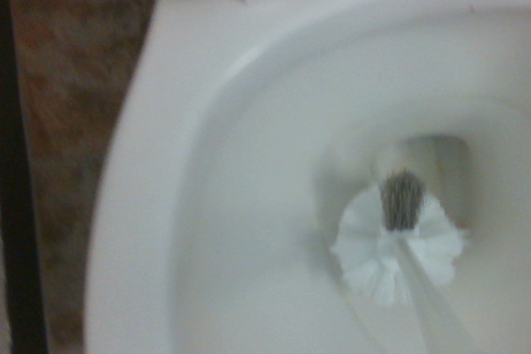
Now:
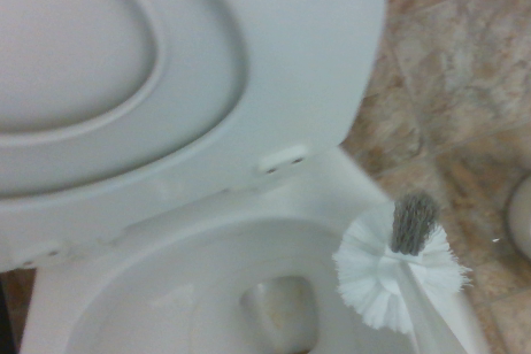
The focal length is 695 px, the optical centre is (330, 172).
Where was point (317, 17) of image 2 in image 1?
out of view
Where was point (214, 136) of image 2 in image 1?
out of view
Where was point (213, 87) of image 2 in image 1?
out of view
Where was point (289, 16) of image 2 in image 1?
out of view
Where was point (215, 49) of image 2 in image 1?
out of view
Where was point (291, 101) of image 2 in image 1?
out of view
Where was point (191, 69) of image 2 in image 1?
out of view
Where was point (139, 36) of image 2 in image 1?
out of view
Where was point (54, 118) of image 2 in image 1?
out of view
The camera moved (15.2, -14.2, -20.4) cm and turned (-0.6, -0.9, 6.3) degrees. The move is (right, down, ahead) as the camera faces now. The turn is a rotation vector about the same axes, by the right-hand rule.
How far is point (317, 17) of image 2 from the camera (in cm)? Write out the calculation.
In image 1: out of view, so can't triangulate
Depth by eye ~ 36.7 cm
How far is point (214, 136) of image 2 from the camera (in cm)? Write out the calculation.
In image 1: out of view, so can't triangulate
Depth by eye ~ 43.6 cm
